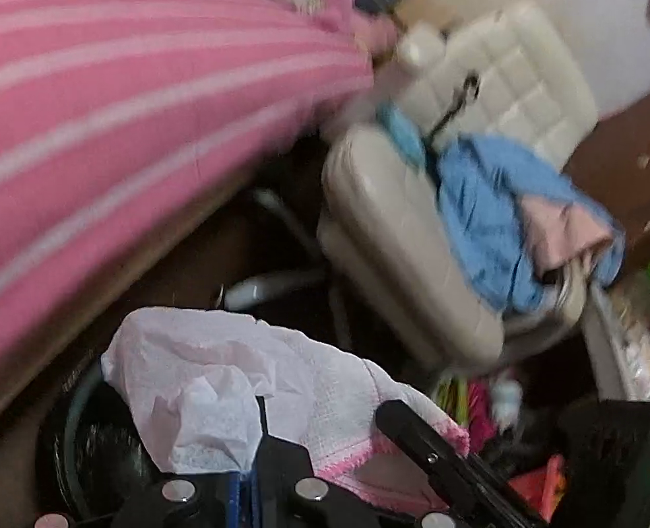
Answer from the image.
- depth at the point at (462, 267): 29.4 inches
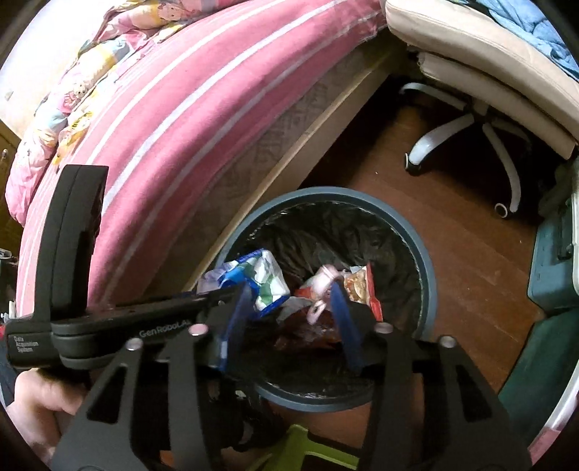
- depth at the point at (414, 175): 22.1 inches
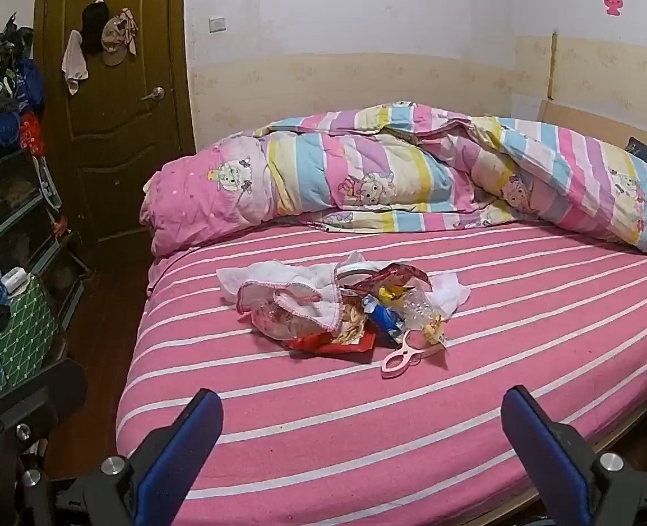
- depth at the point at (469, 331): 19.7 inches
